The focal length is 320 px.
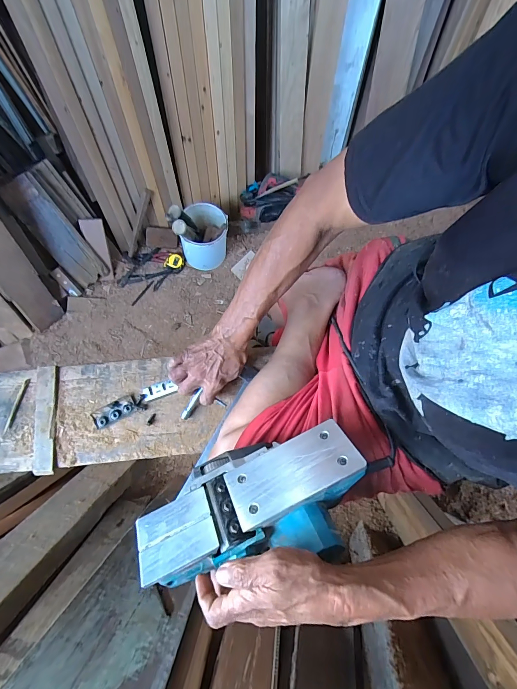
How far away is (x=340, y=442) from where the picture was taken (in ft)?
1.276

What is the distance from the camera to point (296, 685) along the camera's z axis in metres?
0.537

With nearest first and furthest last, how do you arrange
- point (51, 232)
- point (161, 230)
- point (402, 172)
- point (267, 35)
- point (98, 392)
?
point (402, 172) → point (98, 392) → point (267, 35) → point (51, 232) → point (161, 230)

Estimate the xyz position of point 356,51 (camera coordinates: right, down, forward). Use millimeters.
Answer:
(354, -1070, 1246)

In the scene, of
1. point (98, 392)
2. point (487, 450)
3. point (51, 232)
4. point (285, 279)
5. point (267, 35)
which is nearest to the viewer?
point (487, 450)

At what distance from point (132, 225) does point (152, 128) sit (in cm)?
34.5

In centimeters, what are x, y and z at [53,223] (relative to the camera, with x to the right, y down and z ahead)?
(-70.5, -41.3, 109.5)

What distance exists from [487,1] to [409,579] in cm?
184.1

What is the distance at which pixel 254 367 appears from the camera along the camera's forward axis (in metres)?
0.615

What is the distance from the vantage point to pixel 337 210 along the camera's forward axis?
1.200 ft

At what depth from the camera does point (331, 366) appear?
53.7 centimetres

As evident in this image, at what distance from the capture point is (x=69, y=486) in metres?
0.826

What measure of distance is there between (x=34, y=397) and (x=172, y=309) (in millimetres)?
734

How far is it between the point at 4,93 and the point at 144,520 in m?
1.373

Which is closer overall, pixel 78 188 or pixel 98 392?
pixel 98 392

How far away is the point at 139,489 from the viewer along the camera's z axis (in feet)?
3.323

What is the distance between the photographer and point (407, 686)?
0.489 m

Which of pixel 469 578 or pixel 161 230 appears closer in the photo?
pixel 469 578

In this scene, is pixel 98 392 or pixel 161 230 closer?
pixel 98 392

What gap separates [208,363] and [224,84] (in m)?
0.933

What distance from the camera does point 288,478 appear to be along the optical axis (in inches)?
14.79

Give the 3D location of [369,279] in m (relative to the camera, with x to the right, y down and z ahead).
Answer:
(0.189, -0.111, 0.567)

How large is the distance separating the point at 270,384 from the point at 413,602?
1.039 feet
